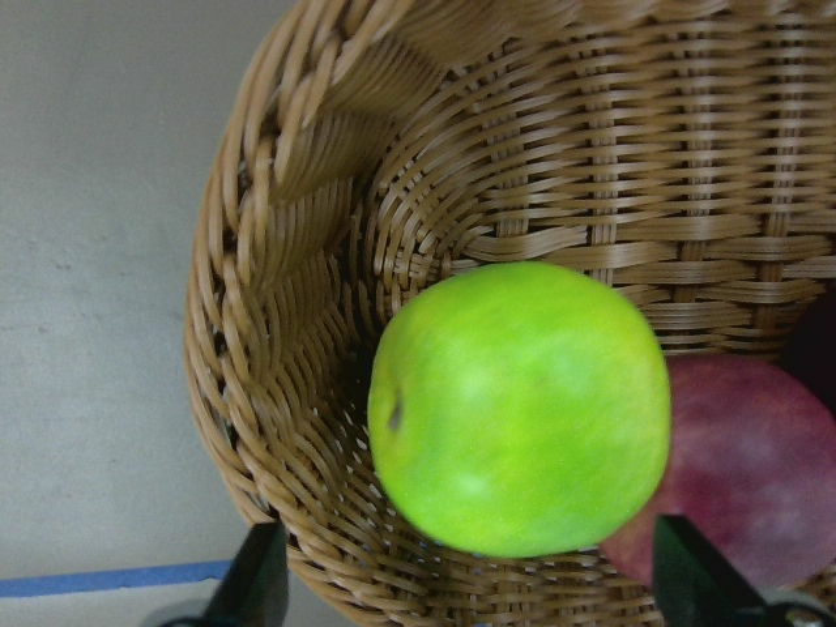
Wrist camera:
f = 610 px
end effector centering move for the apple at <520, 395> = 1 centimetre right, 4 centimetres up.
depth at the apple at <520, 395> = 14 centimetres.
